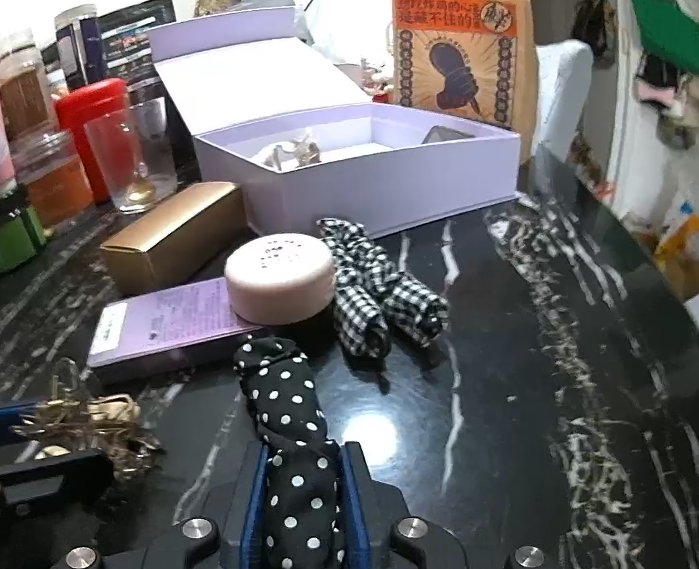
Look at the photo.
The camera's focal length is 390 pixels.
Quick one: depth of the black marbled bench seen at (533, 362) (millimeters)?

Its depth is about 159 millimeters.

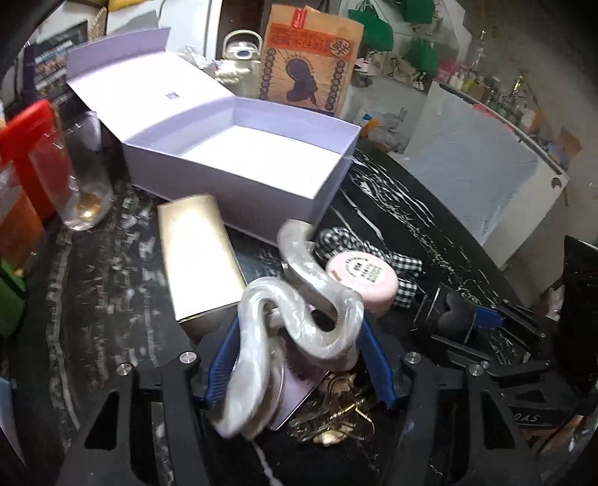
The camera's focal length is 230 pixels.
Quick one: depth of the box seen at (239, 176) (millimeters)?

Its depth is about 155 millimeters.

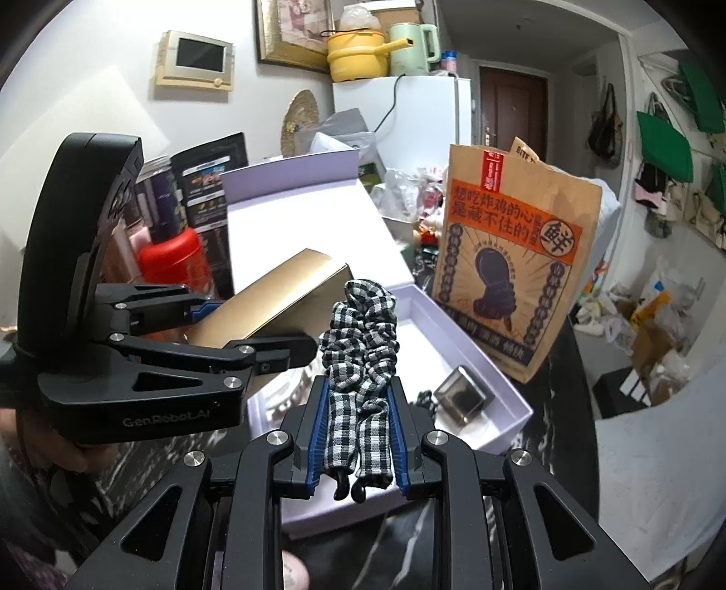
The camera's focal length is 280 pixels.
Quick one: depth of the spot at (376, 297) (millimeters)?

Its depth is about 129 millimeters.

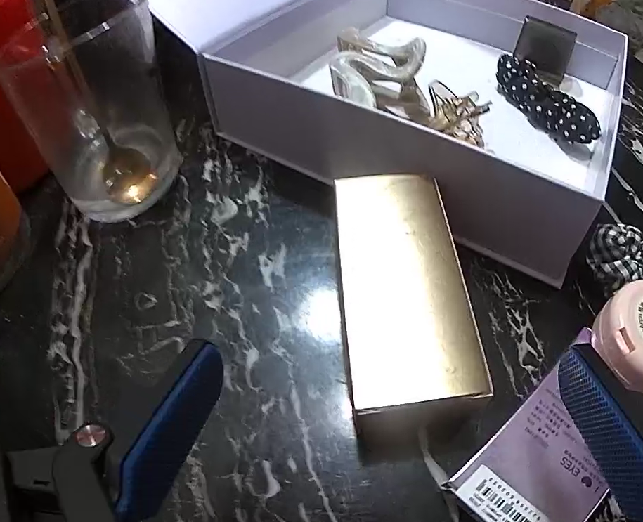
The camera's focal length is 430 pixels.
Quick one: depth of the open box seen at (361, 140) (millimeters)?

Its depth is about 193 millimeters.

